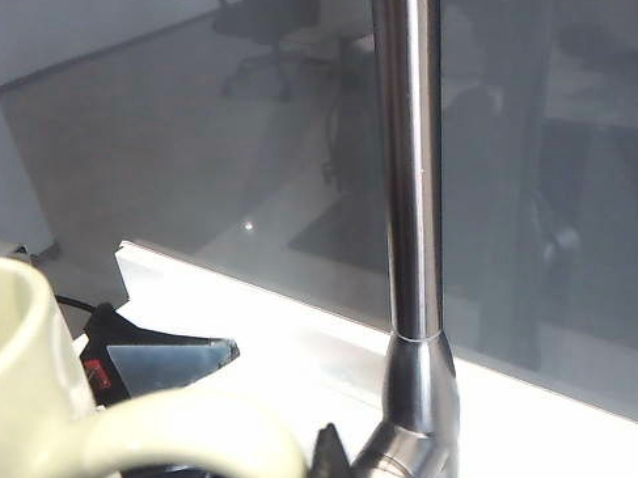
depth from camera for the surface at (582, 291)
30.7 cm

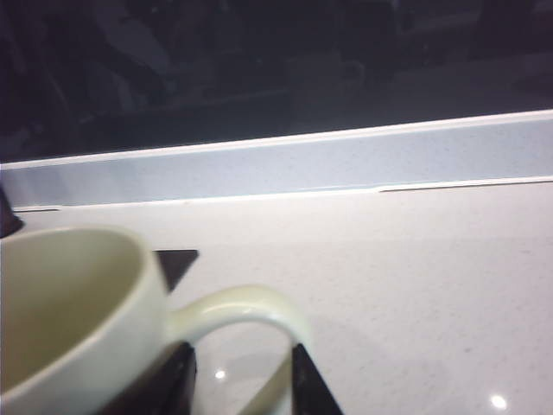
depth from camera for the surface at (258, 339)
20.6 cm

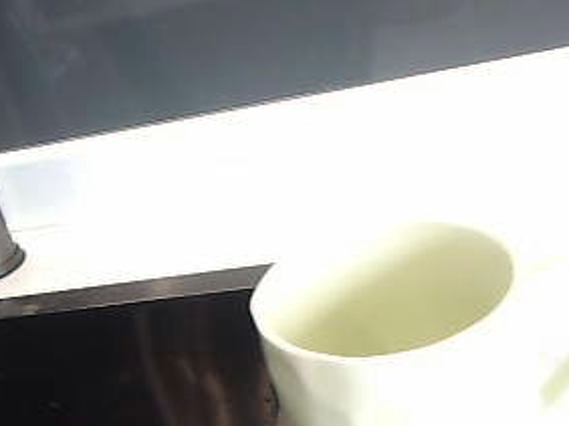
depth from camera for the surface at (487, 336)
28.0 cm

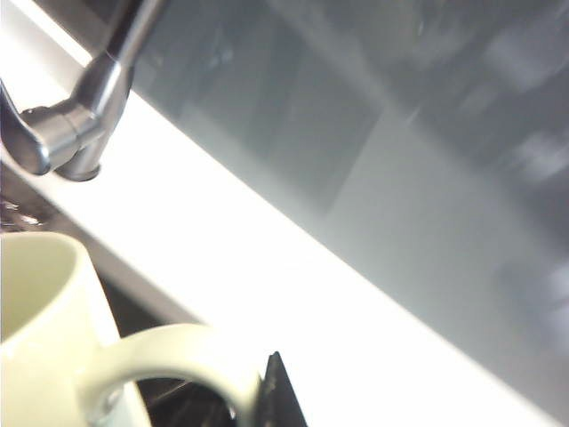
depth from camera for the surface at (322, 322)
45.4 cm

